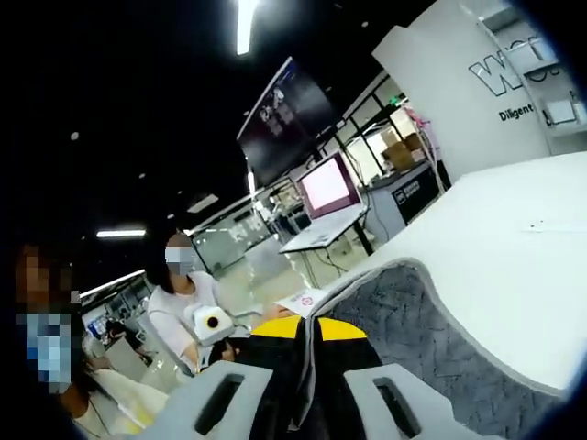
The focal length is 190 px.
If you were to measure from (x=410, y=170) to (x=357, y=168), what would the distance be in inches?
115.60

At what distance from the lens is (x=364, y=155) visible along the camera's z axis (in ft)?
14.504

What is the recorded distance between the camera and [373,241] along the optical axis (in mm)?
2721

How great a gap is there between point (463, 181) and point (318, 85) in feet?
2.667

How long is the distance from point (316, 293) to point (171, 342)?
526mm

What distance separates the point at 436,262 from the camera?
0.373 metres

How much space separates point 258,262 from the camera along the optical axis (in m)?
3.380

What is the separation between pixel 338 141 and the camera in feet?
16.125

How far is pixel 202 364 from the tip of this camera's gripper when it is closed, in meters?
0.275

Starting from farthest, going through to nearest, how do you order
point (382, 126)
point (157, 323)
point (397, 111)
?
point (382, 126) > point (397, 111) > point (157, 323)

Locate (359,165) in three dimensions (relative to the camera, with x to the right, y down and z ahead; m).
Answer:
(1.440, -1.671, 4.774)

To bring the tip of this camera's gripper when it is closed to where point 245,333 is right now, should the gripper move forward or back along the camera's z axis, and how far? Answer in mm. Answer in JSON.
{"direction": "forward", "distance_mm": 194}

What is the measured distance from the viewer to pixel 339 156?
0.694 m

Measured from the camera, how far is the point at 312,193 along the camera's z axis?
0.907 meters

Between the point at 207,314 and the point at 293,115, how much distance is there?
70.1cm

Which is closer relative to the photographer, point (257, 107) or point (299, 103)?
point (299, 103)

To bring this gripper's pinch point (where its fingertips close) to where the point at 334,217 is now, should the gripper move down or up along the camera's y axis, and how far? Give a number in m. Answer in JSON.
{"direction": "up", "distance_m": 0.101}

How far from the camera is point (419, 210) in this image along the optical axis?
211.2 centimetres

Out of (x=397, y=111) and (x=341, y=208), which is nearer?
(x=341, y=208)

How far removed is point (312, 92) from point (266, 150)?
0.383 meters

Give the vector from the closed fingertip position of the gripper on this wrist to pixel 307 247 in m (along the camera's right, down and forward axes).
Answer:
(-0.002, 0.007, 0.542)

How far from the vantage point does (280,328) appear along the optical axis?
3.58 inches

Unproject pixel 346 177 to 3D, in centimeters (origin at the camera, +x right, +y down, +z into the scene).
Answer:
(15.6, -19.6, 70.9)

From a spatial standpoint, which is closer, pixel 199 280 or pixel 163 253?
pixel 163 253

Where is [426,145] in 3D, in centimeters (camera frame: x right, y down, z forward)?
(161.8, -111.5, 203.7)

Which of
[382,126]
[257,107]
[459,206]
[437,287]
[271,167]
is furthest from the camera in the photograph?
[382,126]

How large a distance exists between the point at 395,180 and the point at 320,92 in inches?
73.06
